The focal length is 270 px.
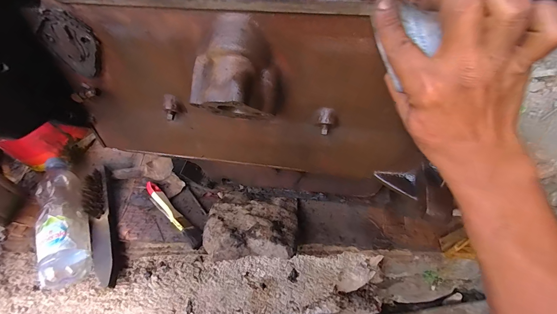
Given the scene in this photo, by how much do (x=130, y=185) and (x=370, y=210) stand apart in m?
0.463

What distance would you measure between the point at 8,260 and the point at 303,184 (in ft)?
1.688

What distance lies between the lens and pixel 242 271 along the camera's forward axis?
0.477 meters

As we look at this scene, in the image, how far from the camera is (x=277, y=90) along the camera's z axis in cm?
29.1

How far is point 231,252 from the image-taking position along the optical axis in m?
0.398

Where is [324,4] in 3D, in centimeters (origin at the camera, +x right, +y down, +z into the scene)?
(3.9, -13.1, 23.5)

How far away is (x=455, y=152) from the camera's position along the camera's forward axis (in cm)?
21.5

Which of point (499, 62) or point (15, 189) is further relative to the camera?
point (15, 189)

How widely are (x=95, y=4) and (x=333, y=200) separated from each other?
0.425m

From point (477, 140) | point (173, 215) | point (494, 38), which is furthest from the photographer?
point (173, 215)

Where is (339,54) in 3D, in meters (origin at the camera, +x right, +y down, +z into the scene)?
(0.060, -0.099, 0.265)

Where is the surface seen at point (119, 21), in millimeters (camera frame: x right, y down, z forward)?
(-161, -137, 277)

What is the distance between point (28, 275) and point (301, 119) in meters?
0.509

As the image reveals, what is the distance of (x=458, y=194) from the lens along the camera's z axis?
0.743ft

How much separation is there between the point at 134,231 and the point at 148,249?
0.141 feet

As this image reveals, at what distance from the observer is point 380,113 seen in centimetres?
30.4

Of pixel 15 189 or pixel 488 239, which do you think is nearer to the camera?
pixel 488 239

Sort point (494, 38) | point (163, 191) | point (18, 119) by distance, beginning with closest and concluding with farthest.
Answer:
1. point (494, 38)
2. point (18, 119)
3. point (163, 191)

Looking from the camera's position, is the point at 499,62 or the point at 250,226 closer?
the point at 499,62

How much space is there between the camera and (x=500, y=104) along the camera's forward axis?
0.199 metres

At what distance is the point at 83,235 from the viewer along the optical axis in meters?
0.447

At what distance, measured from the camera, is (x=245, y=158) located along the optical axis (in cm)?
40.4

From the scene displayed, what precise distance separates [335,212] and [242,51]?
34.6 cm
